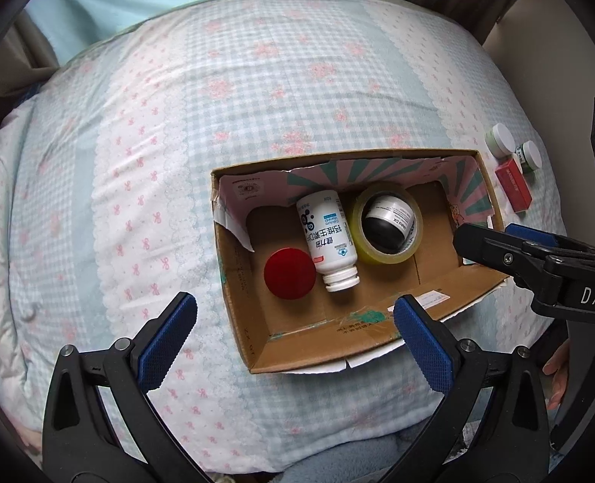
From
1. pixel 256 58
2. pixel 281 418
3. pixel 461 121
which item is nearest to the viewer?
pixel 281 418

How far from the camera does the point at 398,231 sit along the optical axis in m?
0.24

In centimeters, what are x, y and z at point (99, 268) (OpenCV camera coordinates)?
(-29.1, 4.5, 25.1)

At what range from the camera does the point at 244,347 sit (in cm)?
16.8

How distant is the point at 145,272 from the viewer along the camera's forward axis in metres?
0.26

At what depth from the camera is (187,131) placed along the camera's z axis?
0.927 ft

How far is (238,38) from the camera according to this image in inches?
12.05

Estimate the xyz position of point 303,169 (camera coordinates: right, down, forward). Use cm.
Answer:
(0.6, -6.5, 20.3)

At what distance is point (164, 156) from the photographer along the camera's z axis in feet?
0.91

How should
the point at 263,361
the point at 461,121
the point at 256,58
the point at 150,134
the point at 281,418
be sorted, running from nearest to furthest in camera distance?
the point at 263,361 → the point at 281,418 → the point at 150,134 → the point at 256,58 → the point at 461,121

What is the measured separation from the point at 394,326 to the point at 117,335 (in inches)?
14.09

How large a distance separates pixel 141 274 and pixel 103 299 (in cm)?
8.8

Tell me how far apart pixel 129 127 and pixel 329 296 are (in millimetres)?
398

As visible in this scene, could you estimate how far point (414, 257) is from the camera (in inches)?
11.55

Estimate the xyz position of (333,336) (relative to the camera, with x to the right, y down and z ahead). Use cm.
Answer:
(3.5, 9.2, 21.1)

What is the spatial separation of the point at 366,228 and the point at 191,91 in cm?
33.4

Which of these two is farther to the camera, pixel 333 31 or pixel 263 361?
pixel 333 31

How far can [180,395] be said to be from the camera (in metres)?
0.24

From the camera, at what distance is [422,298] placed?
9.21 inches

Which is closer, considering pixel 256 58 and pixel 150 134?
pixel 150 134

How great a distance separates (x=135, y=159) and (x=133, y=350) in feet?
1.04

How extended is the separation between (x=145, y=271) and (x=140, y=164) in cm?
15.5

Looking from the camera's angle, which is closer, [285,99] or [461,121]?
[285,99]
